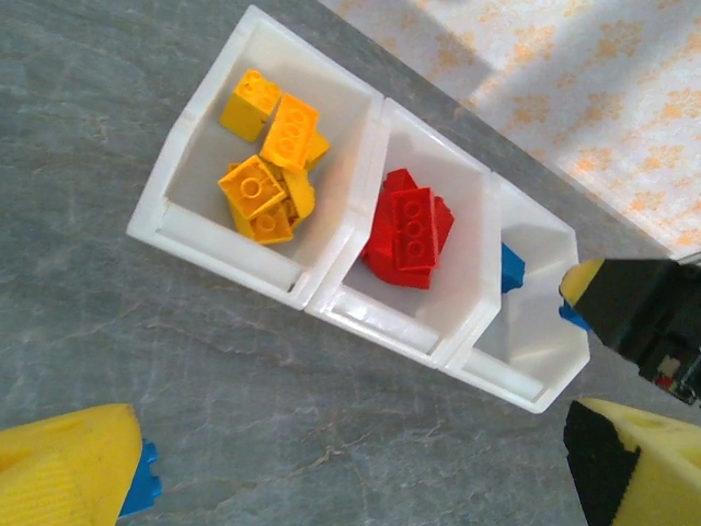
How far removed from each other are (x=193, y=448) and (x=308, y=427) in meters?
0.08

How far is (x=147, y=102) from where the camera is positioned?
32.1cm

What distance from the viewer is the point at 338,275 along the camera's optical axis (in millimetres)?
284

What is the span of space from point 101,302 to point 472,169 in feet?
1.01

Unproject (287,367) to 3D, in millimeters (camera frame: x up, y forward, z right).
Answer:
(-72, 301, -40)

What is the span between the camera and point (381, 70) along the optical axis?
1.658ft

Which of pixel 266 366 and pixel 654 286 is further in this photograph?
pixel 266 366

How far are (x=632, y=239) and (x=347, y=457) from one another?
2.151ft

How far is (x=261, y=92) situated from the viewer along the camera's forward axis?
12.95 inches

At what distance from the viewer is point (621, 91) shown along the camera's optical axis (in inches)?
22.11

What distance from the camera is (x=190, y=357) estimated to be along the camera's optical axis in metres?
0.27

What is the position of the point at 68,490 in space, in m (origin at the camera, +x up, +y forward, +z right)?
(-0.039, 0.073, -0.048)

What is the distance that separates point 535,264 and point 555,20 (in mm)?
295

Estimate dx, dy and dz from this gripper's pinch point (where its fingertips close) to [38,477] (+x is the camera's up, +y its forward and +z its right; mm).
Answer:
(1, -27, -49)

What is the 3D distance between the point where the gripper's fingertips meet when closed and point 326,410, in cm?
22.1

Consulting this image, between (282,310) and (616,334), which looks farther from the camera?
(282,310)

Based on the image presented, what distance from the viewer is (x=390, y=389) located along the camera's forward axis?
33.9 centimetres

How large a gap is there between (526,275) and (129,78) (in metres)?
0.41

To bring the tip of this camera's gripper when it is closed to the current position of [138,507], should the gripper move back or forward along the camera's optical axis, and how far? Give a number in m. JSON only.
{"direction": "forward", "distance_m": 0.107}

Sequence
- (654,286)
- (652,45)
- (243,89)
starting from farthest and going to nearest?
(652,45), (243,89), (654,286)

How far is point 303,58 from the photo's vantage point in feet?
1.06

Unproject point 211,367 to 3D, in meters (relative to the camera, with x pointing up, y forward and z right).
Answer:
(-0.066, 0.273, -0.085)

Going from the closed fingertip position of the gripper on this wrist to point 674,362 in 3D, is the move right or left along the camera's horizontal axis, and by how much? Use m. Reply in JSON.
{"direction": "right", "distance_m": 0.166}

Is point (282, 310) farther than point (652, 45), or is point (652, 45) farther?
point (652, 45)

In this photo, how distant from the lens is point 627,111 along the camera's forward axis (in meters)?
0.58

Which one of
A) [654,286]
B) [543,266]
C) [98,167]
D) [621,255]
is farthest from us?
[621,255]

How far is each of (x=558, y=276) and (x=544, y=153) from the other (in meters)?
0.31
